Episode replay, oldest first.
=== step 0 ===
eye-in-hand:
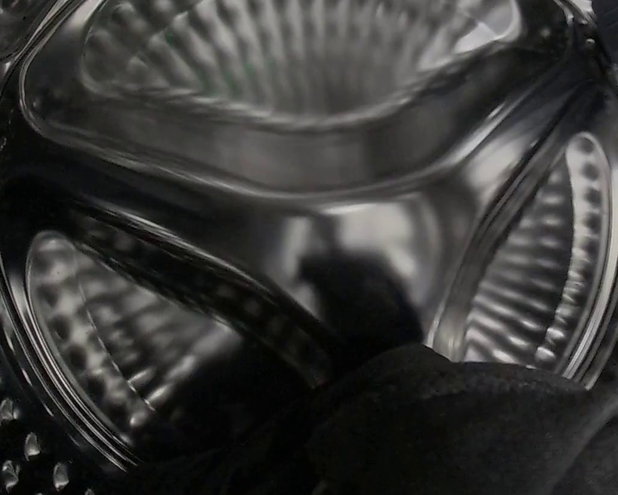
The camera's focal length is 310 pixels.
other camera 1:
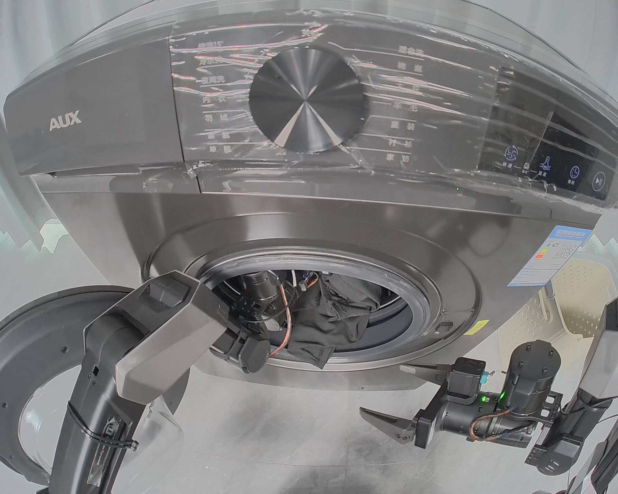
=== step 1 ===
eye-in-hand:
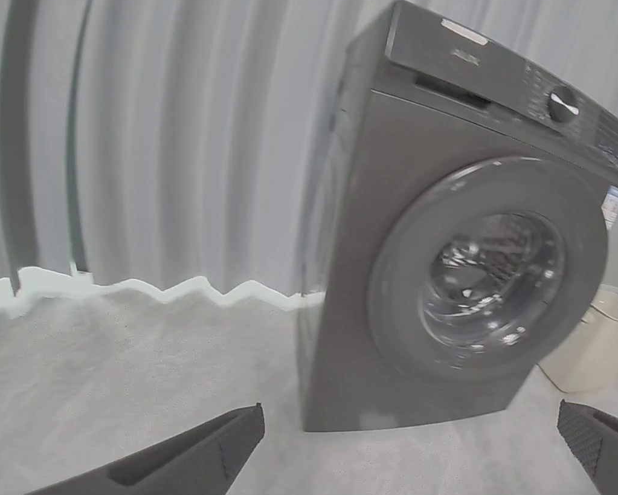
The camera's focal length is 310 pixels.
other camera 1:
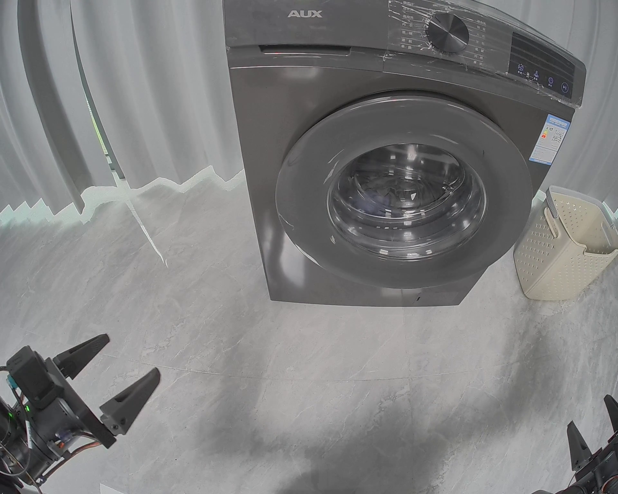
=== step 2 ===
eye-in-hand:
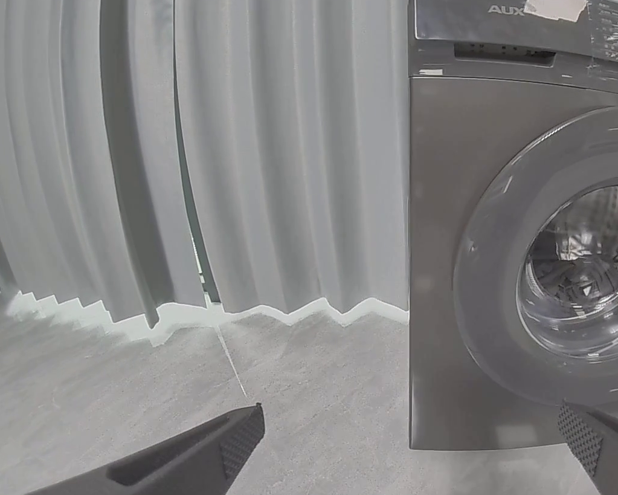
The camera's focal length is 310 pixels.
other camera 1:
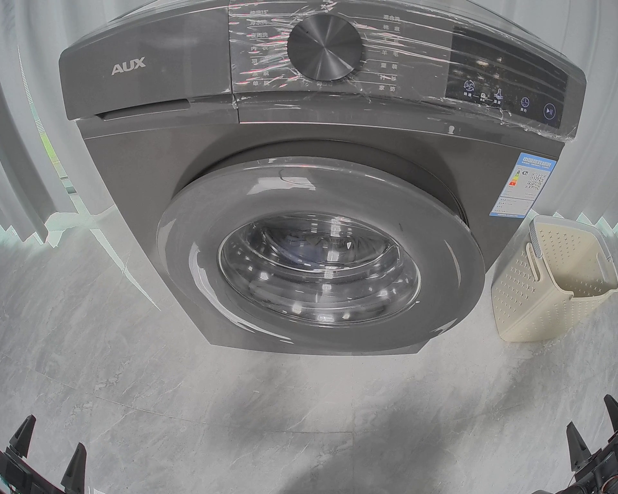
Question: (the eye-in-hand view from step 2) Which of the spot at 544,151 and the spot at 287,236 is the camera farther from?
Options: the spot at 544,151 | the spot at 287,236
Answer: the spot at 287,236

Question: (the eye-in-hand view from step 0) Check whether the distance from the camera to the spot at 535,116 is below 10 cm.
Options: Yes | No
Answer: No

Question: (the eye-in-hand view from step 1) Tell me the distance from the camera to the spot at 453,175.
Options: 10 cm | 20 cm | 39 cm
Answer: 39 cm

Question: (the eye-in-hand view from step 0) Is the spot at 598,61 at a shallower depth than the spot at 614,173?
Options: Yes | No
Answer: Yes

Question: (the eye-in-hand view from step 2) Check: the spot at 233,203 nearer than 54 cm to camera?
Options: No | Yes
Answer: No

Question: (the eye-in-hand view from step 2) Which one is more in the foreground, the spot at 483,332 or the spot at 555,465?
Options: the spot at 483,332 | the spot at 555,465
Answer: the spot at 483,332

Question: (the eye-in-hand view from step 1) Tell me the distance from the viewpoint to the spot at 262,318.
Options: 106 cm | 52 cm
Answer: 106 cm

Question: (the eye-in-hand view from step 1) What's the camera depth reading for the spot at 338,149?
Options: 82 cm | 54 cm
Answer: 54 cm

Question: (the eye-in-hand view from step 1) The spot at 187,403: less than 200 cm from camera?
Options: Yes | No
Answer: Yes

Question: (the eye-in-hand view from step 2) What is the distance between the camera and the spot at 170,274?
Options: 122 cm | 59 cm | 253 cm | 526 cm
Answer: 122 cm

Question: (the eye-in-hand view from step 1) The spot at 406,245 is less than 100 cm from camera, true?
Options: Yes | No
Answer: Yes

